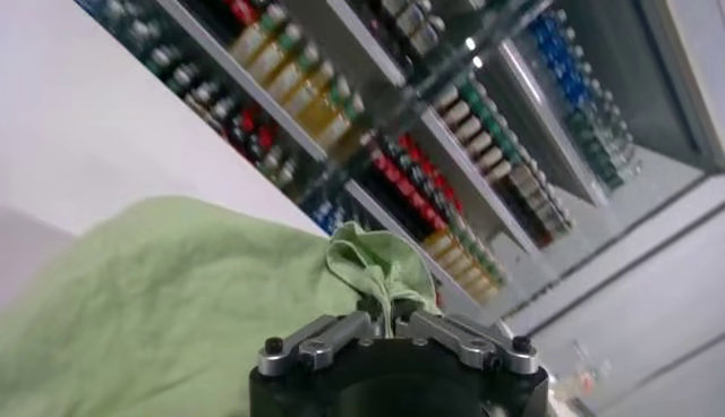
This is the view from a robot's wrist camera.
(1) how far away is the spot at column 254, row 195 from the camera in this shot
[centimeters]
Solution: 47.8 cm
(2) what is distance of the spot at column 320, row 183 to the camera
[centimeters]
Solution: 120.3 cm
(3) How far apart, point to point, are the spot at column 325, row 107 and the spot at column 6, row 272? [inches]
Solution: 42.9 in
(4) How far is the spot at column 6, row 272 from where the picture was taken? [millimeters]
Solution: 208 mm
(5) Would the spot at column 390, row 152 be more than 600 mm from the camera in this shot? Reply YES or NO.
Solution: YES
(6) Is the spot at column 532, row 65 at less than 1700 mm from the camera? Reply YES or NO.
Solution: YES
